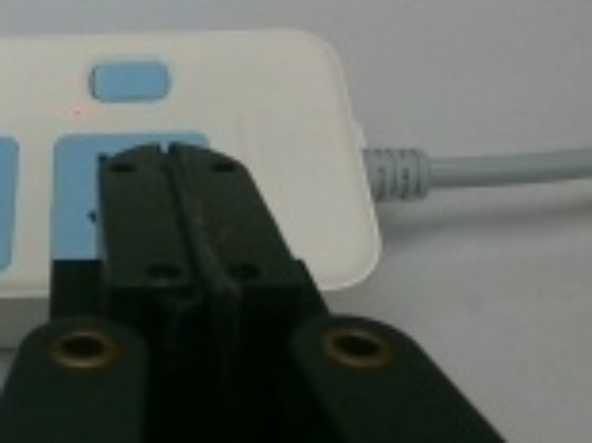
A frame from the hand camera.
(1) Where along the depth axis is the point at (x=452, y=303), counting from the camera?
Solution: Close to 20.9 centimetres.
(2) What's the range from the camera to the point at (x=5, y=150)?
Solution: It's 17.4 centimetres away.
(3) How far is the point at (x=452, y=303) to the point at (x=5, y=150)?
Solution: That's roughly 11.0 centimetres.
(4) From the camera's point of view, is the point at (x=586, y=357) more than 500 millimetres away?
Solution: no
